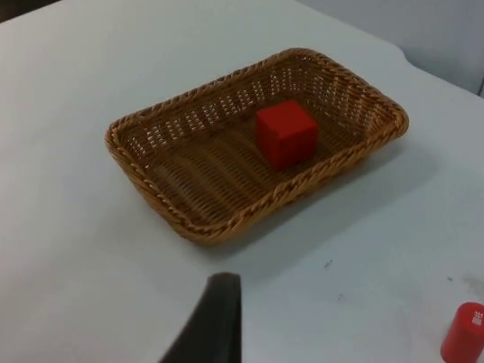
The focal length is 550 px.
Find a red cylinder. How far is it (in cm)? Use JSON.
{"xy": [473, 326], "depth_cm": 41.9}
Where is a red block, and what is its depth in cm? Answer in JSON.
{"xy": [286, 128], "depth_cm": 57.2}
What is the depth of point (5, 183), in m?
0.608
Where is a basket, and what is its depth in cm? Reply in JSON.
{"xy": [186, 150], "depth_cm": 62.8}
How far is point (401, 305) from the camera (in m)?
0.498
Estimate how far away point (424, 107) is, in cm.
71.0
